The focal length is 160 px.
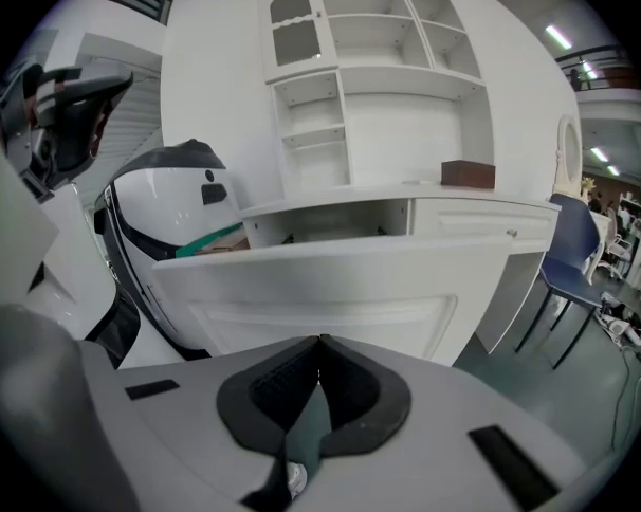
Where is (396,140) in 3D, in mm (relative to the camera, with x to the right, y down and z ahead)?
(389, -598, 673)

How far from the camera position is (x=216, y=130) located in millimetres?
721

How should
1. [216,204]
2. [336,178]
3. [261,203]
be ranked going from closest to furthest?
[216,204] < [336,178] < [261,203]

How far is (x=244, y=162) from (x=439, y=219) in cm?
98.4

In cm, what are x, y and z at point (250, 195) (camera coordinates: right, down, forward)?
(-42.8, -37.1, 89.3)

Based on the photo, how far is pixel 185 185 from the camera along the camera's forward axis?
0.42 meters

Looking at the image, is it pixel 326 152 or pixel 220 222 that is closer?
pixel 220 222

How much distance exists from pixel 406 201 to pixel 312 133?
19.53 inches

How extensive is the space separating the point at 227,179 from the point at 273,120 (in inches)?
16.07

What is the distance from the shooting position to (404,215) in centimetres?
31.9

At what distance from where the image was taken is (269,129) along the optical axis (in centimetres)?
71.4

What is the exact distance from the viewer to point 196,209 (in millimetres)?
472

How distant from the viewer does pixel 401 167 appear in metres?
0.73

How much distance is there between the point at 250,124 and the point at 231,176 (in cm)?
32.6

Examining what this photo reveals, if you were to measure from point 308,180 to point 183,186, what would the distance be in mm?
589

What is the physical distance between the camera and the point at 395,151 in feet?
2.30

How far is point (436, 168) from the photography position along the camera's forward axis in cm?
69.8

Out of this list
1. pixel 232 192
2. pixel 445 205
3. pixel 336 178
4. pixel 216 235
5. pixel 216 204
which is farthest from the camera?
pixel 336 178

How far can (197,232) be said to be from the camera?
0.48 m

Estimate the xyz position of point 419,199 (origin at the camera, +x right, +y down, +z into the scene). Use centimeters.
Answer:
(19.3, -11.1, 27.4)

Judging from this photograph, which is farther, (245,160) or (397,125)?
(245,160)

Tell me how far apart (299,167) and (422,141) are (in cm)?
67.4
